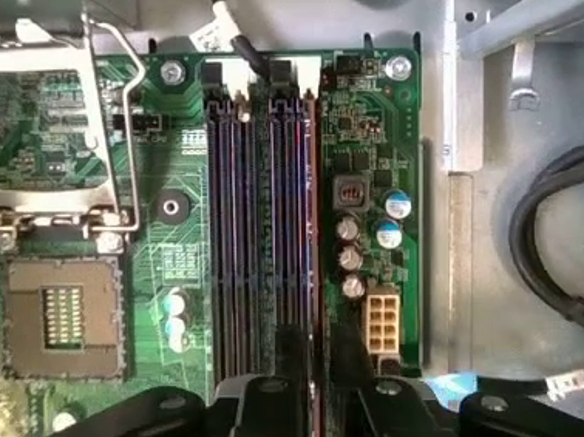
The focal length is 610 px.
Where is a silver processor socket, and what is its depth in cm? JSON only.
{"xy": [57, 318], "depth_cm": 20.3}
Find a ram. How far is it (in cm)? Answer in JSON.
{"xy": [315, 266], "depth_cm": 18.7}
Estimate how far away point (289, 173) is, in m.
0.18
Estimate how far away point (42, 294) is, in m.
0.20
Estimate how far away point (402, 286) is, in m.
0.20
